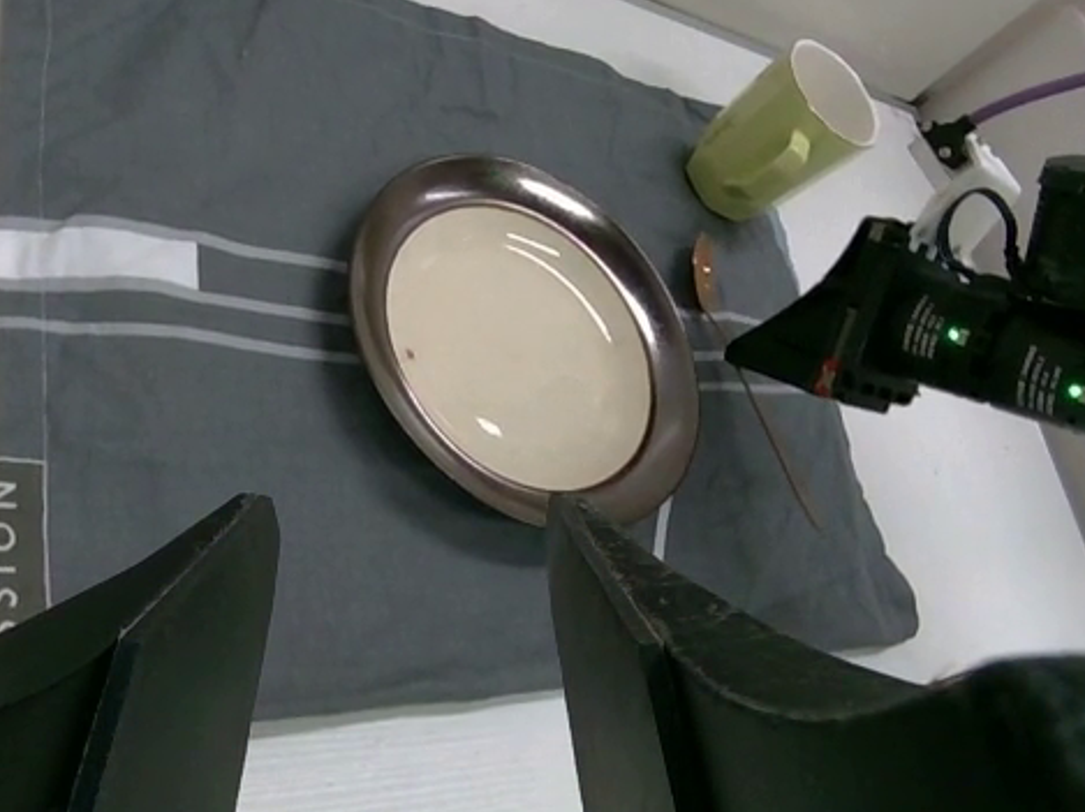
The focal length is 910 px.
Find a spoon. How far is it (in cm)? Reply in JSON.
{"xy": [704, 276], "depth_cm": 59.6}
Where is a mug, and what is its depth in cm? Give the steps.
Position in the image: (801, 119)
Edges: (748, 86), (809, 184)
Apparent size = sqrt((809 - 748)**2 + (184 - 86)**2) = 115 px
Physical size ~ 7.7 cm
Distance = focal length * physical size / apparent size = 910 * 7.7 / 115 = 60.9 cm
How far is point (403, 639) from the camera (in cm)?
40.4
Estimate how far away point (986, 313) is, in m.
0.427
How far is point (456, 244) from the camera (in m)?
0.501
